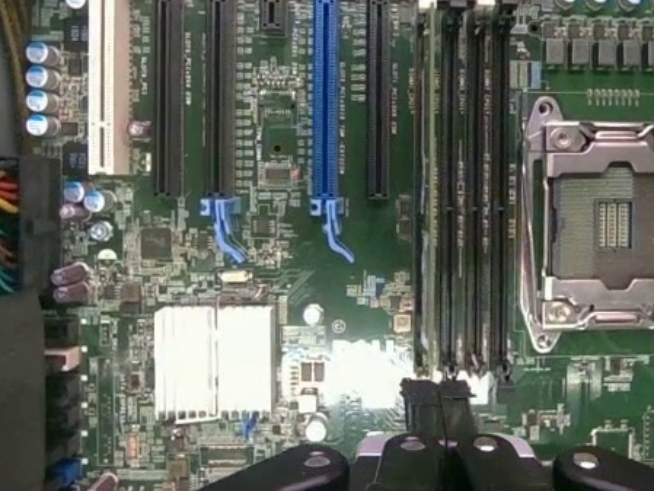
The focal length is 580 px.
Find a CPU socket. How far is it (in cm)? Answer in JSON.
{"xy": [616, 241], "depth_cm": 23.3}
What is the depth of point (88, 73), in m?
0.224
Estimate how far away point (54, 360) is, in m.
0.214
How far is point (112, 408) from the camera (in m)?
0.226
